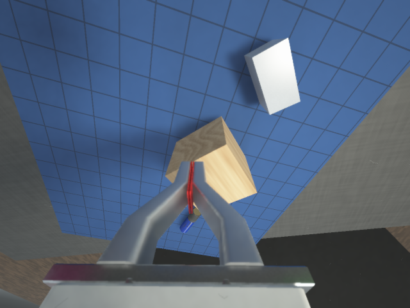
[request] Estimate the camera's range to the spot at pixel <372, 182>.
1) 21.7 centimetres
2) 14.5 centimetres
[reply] 1
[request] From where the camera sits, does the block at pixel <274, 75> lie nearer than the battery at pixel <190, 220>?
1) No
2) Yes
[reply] 2
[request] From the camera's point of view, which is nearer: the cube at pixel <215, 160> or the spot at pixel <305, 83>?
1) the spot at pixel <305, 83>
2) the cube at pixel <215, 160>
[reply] 2
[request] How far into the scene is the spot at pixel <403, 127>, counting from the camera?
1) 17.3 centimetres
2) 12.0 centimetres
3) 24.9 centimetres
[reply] 1
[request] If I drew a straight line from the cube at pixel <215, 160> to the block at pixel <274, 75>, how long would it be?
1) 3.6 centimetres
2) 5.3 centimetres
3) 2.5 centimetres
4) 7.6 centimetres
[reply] 4
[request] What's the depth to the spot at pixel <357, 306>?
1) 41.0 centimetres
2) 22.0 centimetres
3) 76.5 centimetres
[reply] 1
